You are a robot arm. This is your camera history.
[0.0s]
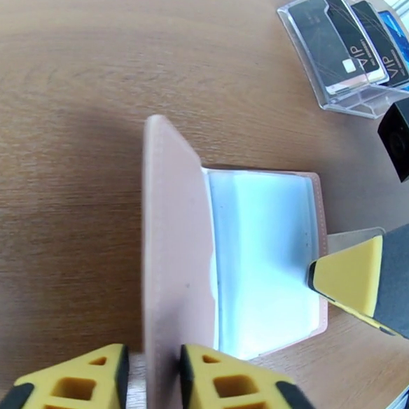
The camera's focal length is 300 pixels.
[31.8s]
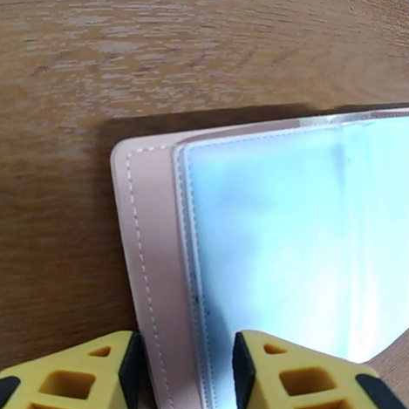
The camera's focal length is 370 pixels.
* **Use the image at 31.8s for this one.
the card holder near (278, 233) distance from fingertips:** 3.6 cm.
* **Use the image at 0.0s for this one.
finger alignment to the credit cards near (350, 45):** 14.4 cm to the right, 11.9 cm up.
